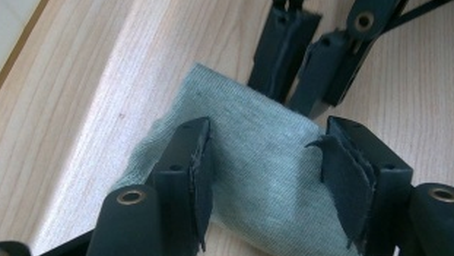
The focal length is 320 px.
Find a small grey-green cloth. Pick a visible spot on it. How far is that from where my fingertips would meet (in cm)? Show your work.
Where the fingertips would meet: at (273, 170), depth ≈ 11.4 cm
Small grey-green cloth: at (273, 206), depth ≈ 10.1 cm
Ahead = object depth - fingertip depth = 10.1 - 11.4 = -1.3 cm
Right of the fingertips ≈ -0.1 cm
Down from the fingertips ≈ 1.1 cm
Straight-line distance = √(ahead² + right² + down²) = √((-1.3)² + (-0.1)² + 1.1²) = 1.7 cm
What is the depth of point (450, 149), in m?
0.13
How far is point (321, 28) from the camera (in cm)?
15.2
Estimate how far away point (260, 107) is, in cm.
10.3
